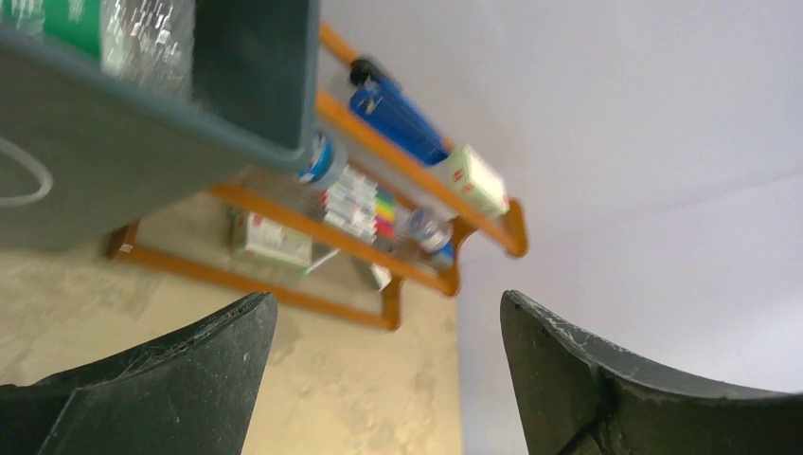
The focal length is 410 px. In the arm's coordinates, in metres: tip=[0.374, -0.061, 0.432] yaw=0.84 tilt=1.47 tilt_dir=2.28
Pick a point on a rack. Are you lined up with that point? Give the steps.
Rack: at (243, 196)
Spot straight below the gripper: (18, 406)
Error right in the picture ≈ 0.065 m
Error up in the picture ≈ 0.198 m
Picture right, in the arm's axes = (cos(yaw), sin(yaw)) = (cos(0.84), sin(0.84)) = (0.667, 0.745)
Picture up, in the arm's axes = (-sin(yaw), cos(yaw)) = (-0.745, 0.667)
Move = error right · picture right + error up · picture up = 0.065 · (0.667, 0.745) + 0.198 · (-0.745, 0.667) = (-0.104, 0.180) m
Target = tip + move = (0.374, -0.061) + (-0.104, 0.180) = (0.270, 0.119) m
Distance to move = √((-0.104)² + 0.180²) = 0.208 m
Lined up (within 0.02 m)? 0.208 ≥ 0.02, so no
